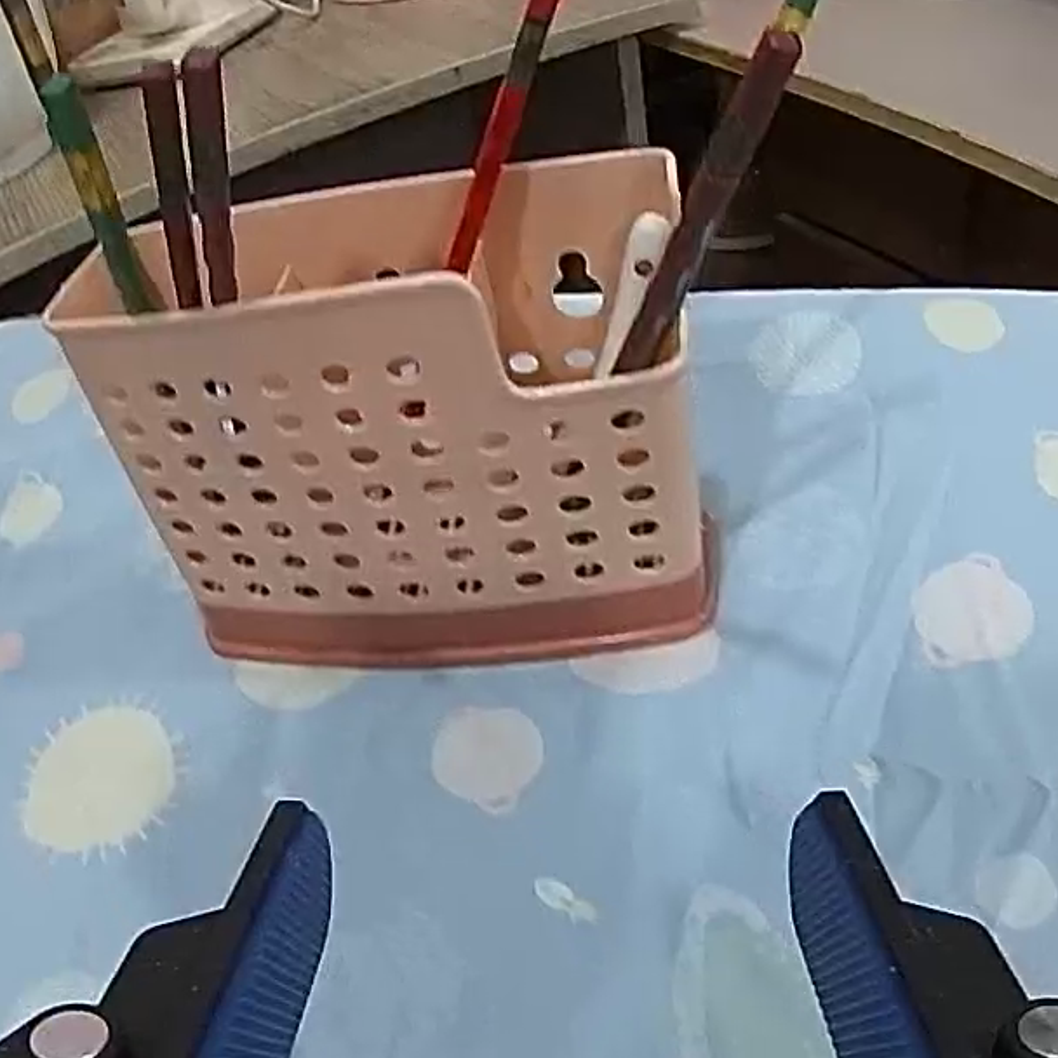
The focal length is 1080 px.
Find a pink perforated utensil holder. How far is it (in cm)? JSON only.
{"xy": [374, 463], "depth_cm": 30.9}
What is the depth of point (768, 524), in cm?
38.3
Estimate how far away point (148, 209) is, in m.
0.591
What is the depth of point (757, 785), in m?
0.309
